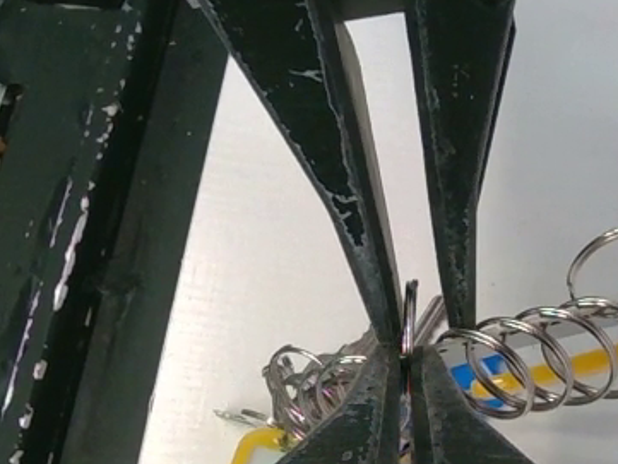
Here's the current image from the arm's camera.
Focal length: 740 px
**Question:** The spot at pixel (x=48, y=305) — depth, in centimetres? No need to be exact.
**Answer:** approx. 29 cm

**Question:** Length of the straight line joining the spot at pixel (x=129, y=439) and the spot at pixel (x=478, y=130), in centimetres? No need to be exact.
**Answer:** approx. 20 cm

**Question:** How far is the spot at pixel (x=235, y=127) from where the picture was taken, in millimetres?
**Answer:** approx. 320 mm

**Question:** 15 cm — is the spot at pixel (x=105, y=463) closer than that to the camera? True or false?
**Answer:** false

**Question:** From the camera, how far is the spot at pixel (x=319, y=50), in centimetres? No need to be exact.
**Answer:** approx. 12 cm

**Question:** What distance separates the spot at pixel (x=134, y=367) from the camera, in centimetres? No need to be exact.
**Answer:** approx. 29 cm

